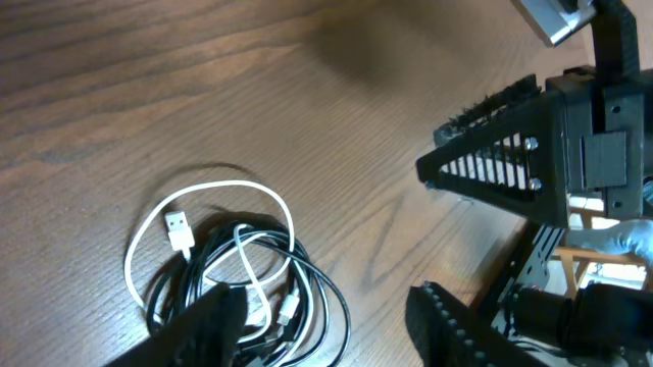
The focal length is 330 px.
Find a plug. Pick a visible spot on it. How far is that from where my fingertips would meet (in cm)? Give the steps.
Where the fingertips would meet: pixel (325, 300), depth ≈ 9.5 cm
Plug: pixel (180, 232), depth ≈ 22.4 cm
Ahead = object depth - fingertip depth = 22.4 - 9.5 = 12.9 cm
Right of the fingertips ≈ -10.0 cm
Down from the fingertips ≈ 0.0 cm
Total distance = sqrt(ahead^2 + right^2 + down^2) = sqrt(12.9^2 + (-10.0)^2 + 0.0^2) = 16.3 cm
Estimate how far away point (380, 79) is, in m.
0.347
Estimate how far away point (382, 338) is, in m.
0.342
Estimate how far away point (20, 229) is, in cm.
18.5
